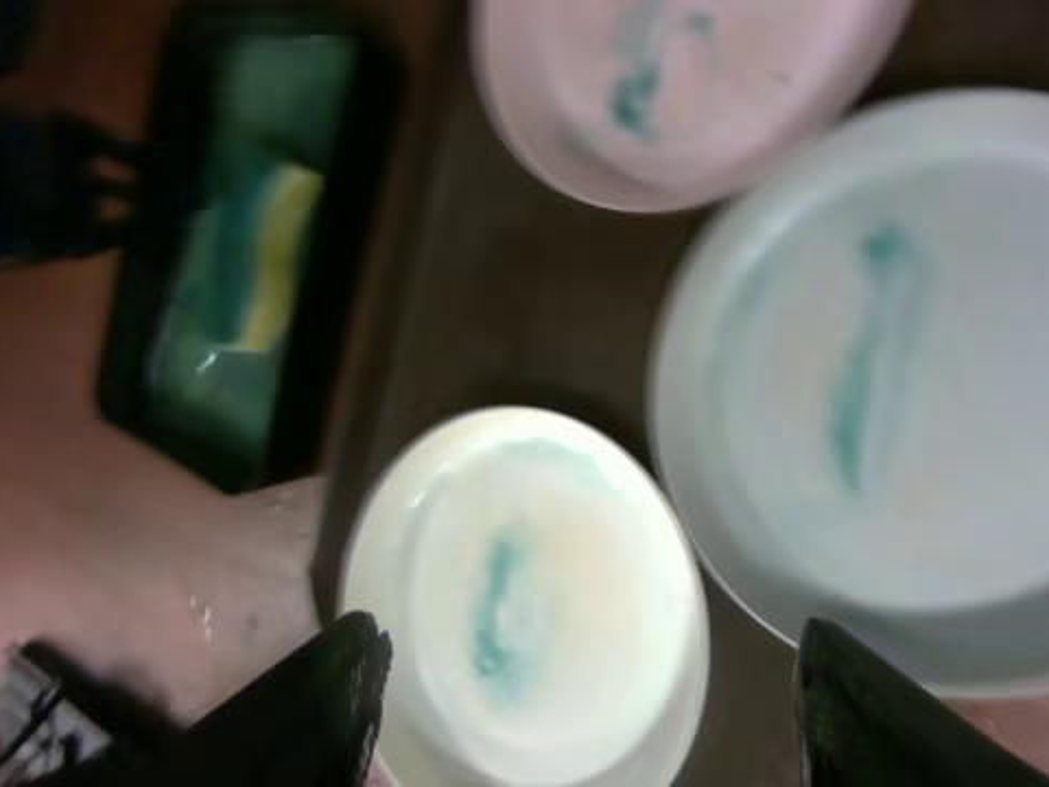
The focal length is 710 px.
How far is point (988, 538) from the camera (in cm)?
23.8
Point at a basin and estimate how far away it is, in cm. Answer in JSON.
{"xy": [291, 92], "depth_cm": 43.9}
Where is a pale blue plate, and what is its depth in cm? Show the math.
Pixel: (984, 374)
Opposite edges: (968, 90), (968, 698)
Apparent size = 698 - 90 = 608 px
Real size: about 19.4 cm
Depth = focal length * real size / apparent size = 710 * 19.4 / 608 = 22.7 cm
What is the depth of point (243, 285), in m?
0.450
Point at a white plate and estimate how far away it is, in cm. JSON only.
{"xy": [523, 591], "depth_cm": 32.9}
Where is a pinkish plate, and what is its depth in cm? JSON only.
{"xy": [678, 88], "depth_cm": 30.0}
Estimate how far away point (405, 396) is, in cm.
37.8
